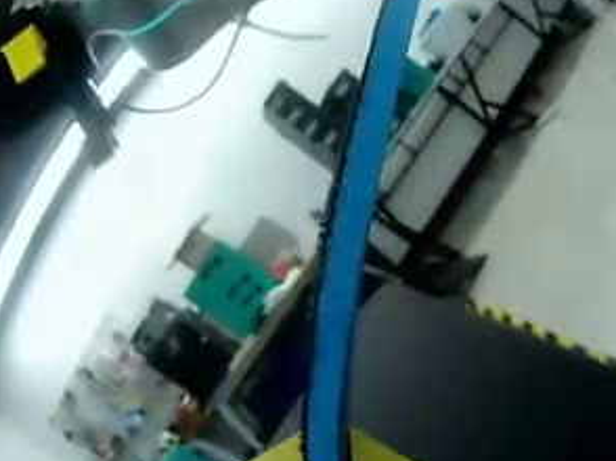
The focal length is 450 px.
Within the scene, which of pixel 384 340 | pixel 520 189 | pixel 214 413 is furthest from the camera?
pixel 214 413

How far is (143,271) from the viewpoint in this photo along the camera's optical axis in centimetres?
299.4

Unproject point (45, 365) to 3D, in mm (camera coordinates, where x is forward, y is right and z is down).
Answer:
(2974, -2123, 1029)

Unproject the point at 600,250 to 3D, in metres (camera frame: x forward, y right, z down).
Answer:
(1.371, 1.069, 0.055)

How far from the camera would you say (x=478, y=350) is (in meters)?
0.36

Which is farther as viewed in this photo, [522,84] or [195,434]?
[522,84]

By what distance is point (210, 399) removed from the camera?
2.47m

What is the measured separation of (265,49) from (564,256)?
8.001ft

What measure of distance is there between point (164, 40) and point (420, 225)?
9.104ft

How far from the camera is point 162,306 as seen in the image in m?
2.61

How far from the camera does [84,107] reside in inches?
12.76

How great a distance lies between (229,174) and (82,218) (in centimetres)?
116.8

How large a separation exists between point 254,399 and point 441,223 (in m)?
1.76

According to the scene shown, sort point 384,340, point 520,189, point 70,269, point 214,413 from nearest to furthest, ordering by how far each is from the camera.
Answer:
point 384,340 < point 520,189 < point 214,413 < point 70,269

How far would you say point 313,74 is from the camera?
3022 mm

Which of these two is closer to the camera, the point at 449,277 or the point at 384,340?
the point at 384,340

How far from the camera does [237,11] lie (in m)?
0.53

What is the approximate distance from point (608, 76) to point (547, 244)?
4.004 feet

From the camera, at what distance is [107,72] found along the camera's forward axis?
101.95 inches

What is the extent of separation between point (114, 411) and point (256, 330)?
1.48m

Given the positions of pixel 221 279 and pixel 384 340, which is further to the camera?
pixel 221 279

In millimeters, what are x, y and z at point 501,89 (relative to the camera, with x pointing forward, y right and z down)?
(3129, 1502, -1141)

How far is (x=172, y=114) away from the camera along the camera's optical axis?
301.6 cm
